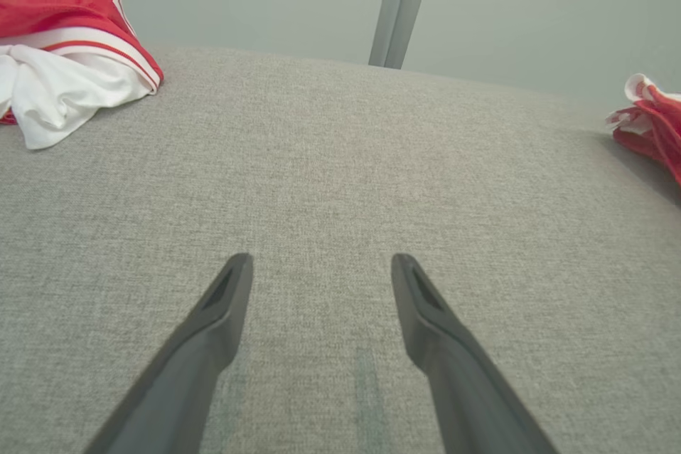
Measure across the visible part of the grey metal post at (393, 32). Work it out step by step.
Actual size ≈ 6.7 cm
Edge pixels: (376, 28), (410, 36)
Apparent size = sqrt((410 - 376)^2 + (36 - 28)^2) = 35 px
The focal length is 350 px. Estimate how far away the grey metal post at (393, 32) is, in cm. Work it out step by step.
Depth = focal length * actual size / apparent size = 350 * 6.7 / 35 = 67.0 cm
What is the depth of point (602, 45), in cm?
65.4
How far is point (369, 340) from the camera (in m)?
0.137
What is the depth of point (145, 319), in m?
0.131
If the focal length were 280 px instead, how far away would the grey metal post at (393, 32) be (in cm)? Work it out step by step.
Depth = focal length * actual size / apparent size = 280 * 6.7 / 35 = 53.6 cm
